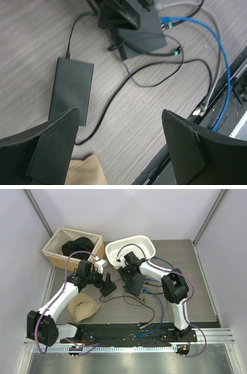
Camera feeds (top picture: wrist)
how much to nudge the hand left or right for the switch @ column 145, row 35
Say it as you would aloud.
Right: forty-seven millimetres
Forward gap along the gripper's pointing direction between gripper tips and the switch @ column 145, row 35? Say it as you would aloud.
Two hundred millimetres
